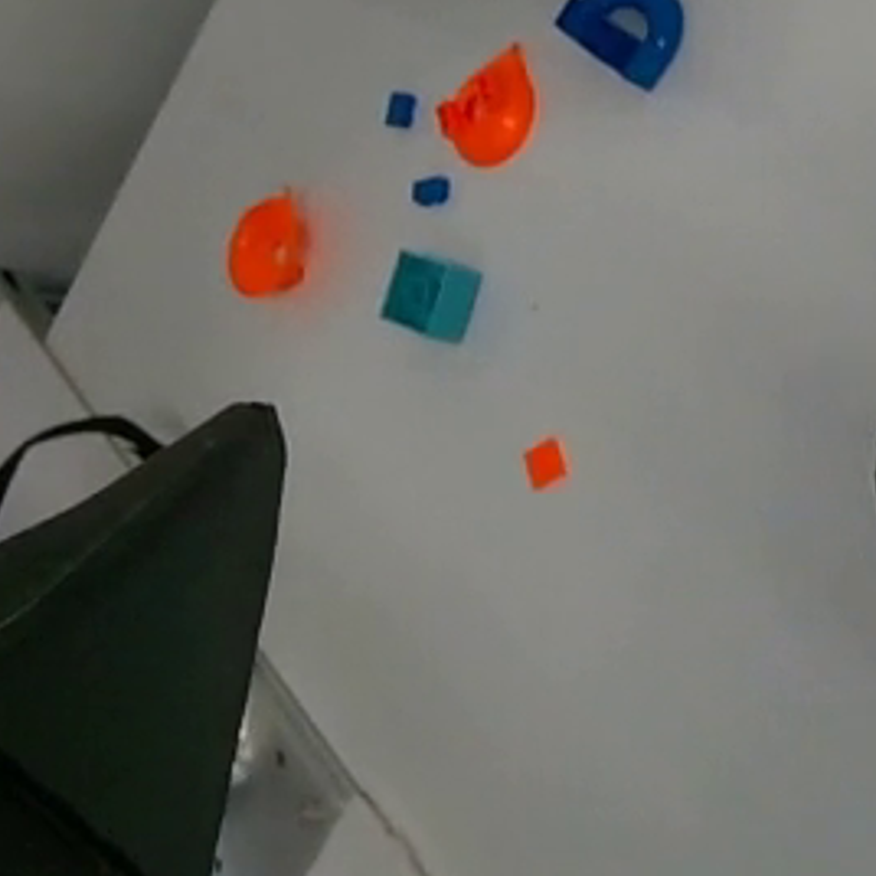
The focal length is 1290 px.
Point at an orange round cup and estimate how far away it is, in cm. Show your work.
Position in the image: (269, 246)
Endpoints: (268, 201), (268, 295)
Size in the image = 295 - 201 = 94 px
Physical size ≈ 4.6 cm
Depth = focal length · physical size / size in the image = 1290 · 4.6 / 94 = 63.1 cm
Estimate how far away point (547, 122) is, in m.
0.55
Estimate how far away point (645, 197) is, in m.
0.51
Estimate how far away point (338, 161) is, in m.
0.62
